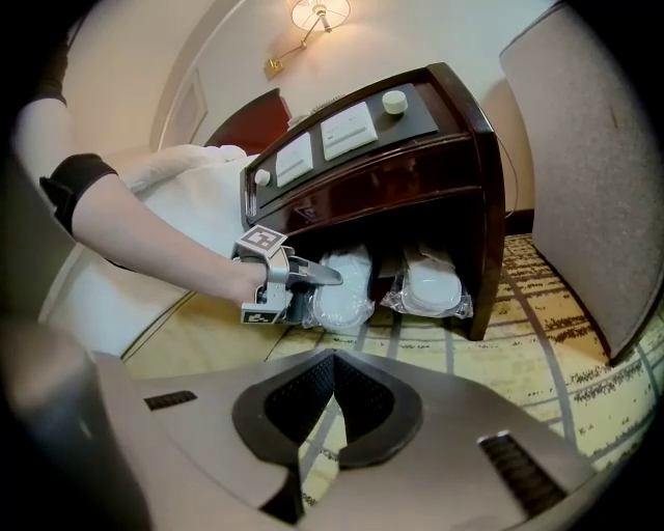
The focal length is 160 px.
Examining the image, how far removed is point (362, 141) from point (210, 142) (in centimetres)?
139.9

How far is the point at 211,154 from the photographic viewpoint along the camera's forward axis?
1.164 feet

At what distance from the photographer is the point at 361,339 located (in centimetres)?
38.4

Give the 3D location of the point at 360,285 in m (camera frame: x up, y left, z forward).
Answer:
(-0.030, -0.052, 0.284)

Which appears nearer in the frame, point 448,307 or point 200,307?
point 448,307

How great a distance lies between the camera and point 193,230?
28.2 cm

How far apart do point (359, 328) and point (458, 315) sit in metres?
0.27

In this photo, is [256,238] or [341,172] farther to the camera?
[256,238]

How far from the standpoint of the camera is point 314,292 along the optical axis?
27.6 centimetres

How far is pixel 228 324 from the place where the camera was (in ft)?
1.10

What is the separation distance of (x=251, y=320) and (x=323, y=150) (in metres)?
0.30

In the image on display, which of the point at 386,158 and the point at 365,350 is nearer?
the point at 386,158

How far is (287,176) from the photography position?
0.876 feet

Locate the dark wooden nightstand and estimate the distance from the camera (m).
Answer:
(415,176), 0.177 m

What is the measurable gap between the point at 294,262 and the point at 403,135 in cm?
25.1

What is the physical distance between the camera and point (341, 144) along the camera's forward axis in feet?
0.67

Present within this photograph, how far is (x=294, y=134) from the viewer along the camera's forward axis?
0.26 metres

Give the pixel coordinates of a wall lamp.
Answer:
(320, 12)

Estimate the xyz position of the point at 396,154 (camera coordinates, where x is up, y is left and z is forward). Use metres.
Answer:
(0.153, -0.085, 0.171)
